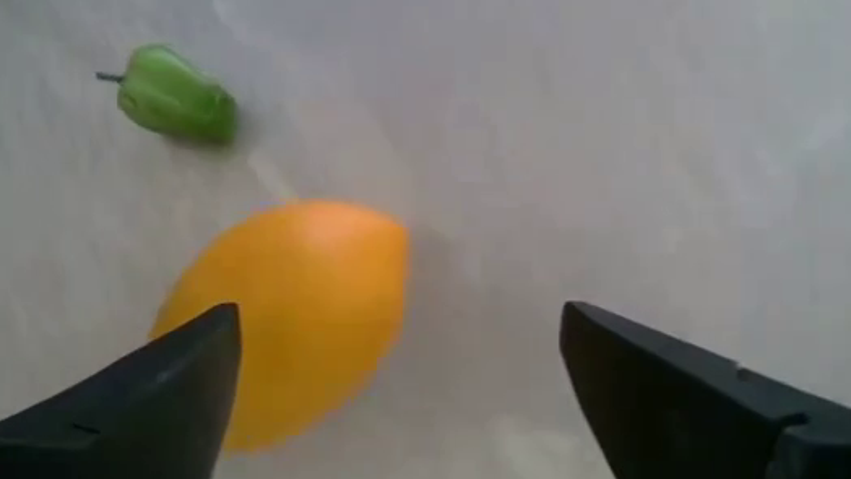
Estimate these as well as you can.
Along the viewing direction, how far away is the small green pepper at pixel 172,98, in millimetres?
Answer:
163 mm from the camera.
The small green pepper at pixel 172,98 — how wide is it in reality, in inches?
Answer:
Maybe 0.9 in.
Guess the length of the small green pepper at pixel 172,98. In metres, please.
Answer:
Somewhere around 0.038 m.
